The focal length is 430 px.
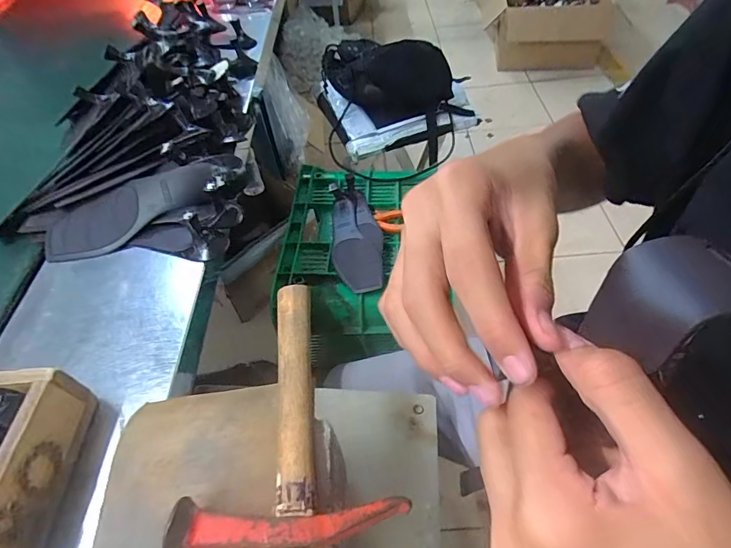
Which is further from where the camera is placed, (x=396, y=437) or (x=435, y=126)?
(x=435, y=126)

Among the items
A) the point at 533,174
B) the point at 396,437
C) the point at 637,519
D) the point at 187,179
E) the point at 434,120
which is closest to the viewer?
the point at 637,519

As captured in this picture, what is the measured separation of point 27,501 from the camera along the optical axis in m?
0.30

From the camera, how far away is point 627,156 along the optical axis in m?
0.30

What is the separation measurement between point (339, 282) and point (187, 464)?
1.509 ft

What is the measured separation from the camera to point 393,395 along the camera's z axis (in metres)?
0.49

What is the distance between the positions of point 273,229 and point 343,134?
428mm

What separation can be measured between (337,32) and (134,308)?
2.47 metres

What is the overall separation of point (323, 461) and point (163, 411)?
0.14 metres

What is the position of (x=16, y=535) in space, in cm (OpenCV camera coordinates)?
(-23.5, 17.6, 29.1)

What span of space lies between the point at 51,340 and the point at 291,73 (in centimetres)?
206.5

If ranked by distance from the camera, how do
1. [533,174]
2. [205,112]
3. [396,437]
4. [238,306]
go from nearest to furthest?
[533,174]
[396,437]
[205,112]
[238,306]

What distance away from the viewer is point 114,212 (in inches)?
20.46

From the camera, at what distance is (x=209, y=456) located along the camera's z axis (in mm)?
315

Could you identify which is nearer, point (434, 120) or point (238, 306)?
point (434, 120)

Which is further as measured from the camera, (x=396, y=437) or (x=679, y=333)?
(x=396, y=437)

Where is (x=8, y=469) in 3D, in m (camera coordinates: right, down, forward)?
(-0.244, 0.133, 0.295)

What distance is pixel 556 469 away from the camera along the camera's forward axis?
0.14 meters

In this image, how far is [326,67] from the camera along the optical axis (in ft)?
3.15

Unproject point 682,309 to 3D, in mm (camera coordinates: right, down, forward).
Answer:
(108, 12, 144)

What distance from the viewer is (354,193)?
867 millimetres

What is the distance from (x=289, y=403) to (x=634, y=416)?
237 millimetres

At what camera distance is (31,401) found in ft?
1.05
